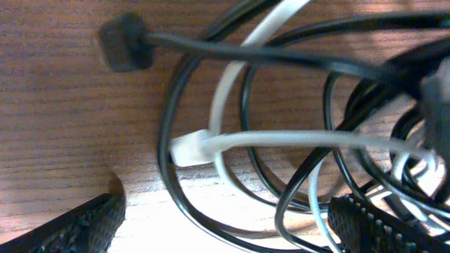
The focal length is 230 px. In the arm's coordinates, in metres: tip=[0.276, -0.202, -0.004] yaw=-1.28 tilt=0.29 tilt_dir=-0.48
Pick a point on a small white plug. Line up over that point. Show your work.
Small white plug: at (188, 154)
Going straight down, the gripper lands at: (220, 195)
Offset right in the picture: about -0.013 m
Offset up in the picture: about 0.022 m
Picture right, in the arm's axes = (cos(yaw), sin(yaw)) = (cos(-1.28), sin(-1.28)) = (0.287, -0.958)
Picture up, in the arm's axes = (-sin(yaw), cos(yaw)) = (0.958, 0.287)
Move = offset right * picture right + offset up * picture up = -0.013 * (0.287, -0.958) + 0.022 * (0.958, 0.287) = (0.017, 0.019) m
New position = tip + move = (0.276, -0.202) + (0.017, 0.019) = (0.293, -0.183) m
Length of the move = sqrt(0.017^2 + 0.019^2) = 0.025 m
Lined up before the move (within 0.02 m)? 0.025 >= 0.02, so no
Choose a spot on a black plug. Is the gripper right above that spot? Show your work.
Black plug: at (121, 34)
Going straight down, the gripper lands at: (220, 195)
Offset right in the picture: about -0.035 m
Offset up in the picture: about 0.068 m
Picture right, in the arm's axes = (cos(yaw), sin(yaw)) = (cos(-1.28), sin(-1.28)) = (0.287, -0.958)
Picture up, in the arm's axes = (-sin(yaw), cos(yaw)) = (0.958, 0.287)
Move = offset right * picture right + offset up * picture up = -0.035 * (0.287, -0.958) + 0.068 * (0.958, 0.287) = (0.055, 0.053) m
New position = tip + move = (0.276, -0.202) + (0.055, 0.053) = (0.331, -0.149) m
Length of the move = sqrt(0.055^2 + 0.053^2) = 0.076 m
Lined up (within 0.02 m)? 0.076 >= 0.02, so no
